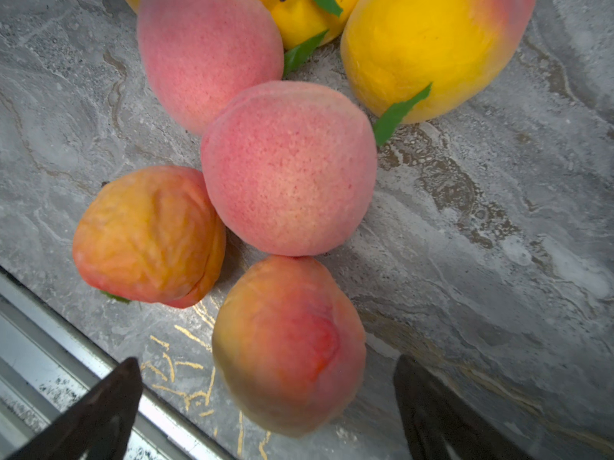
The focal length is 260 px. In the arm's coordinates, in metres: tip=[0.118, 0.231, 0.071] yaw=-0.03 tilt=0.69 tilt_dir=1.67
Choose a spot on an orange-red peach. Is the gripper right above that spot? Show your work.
Orange-red peach: at (288, 347)
Going straight down, the gripper lands at: (272, 371)
Gap right in the picture: about 0.007 m
Gap up in the picture: about 0.010 m
Picture right, in the arm's axes = (cos(yaw), sin(yaw)) = (cos(-0.03), sin(-0.03)) = (1.000, -0.030)
Picture up, in the arm's axes = (-sin(yaw), cos(yaw)) = (0.030, 1.000)
Move = gap right * picture right + gap up * picture up = 0.007 * (1.000, -0.030) + 0.010 * (0.030, 1.000) = (0.007, 0.010) m
New position = tip + move = (0.118, 0.231) + (0.007, 0.010) = (0.125, 0.241) m
Distance to move = sqrt(0.007^2 + 0.010^2) = 0.012 m
Lined up (within 0.02 m)? 0.012 < 0.02, so yes
